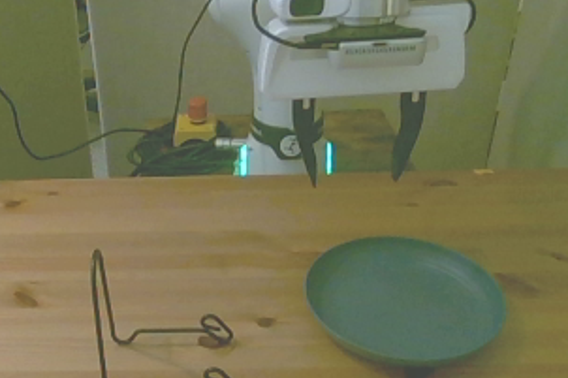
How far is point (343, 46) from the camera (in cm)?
69.5
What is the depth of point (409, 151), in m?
0.750
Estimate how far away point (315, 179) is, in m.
0.764
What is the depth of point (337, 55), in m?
0.699
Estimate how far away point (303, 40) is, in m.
0.687
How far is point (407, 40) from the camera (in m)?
0.693
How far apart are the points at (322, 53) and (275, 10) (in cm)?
6.4
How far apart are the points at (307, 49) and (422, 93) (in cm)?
12.5
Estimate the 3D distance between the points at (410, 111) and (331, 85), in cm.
8.8
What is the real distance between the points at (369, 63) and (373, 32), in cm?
3.4
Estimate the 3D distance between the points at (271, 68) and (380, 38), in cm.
10.6
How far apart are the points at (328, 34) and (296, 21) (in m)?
0.034
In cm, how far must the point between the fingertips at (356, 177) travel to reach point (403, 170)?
4.8
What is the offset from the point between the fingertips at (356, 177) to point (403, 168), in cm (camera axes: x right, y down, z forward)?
4.5, -0.9, -1.6
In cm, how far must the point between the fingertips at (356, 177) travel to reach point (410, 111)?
8.8
